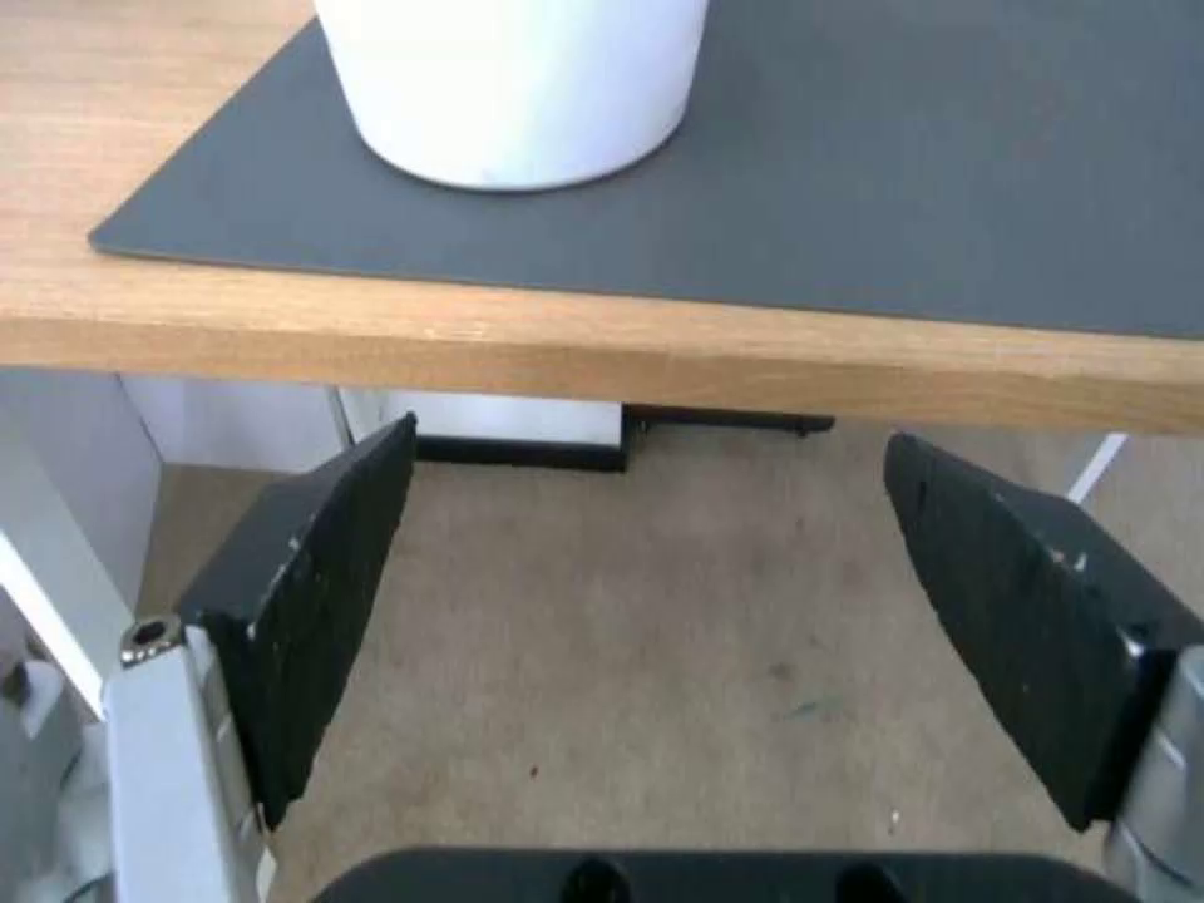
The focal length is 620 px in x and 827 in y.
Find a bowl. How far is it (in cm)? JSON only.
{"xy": [514, 87], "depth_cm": 27.7}
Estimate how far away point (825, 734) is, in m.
0.956
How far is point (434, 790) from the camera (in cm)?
89.8
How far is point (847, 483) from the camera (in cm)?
124.7
